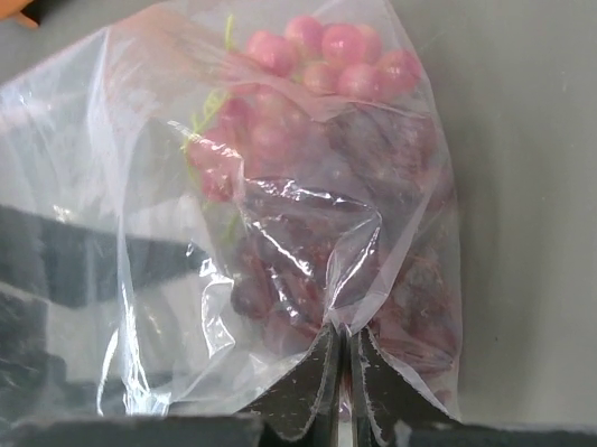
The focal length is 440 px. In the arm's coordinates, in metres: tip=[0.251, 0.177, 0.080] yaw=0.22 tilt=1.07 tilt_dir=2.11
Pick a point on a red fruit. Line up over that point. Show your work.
Red fruit: pixel (360, 81)
Where the gripper would land: (386, 330)
Gap right in the image: about -0.015 m
Gap up in the image: about 0.112 m
Image right, in the arm's axes = (cos(yaw), sin(yaw)) = (cos(0.22), sin(0.22)) = (0.976, 0.218)
Image up, in the arm's axes = (-sin(yaw), cos(yaw)) = (-0.218, 0.976)
Move = gap right * image right + gap up * image up = -0.015 * (0.976, 0.218) + 0.112 * (-0.218, 0.976) = (-0.039, 0.106) m
New position = tip + move = (0.251, 0.177) + (-0.039, 0.106) = (0.212, 0.283) m
Distance to move = sqrt((-0.039)^2 + 0.106^2) = 0.113 m
Already lined up (within 0.02 m)? 0.113 >= 0.02, so no
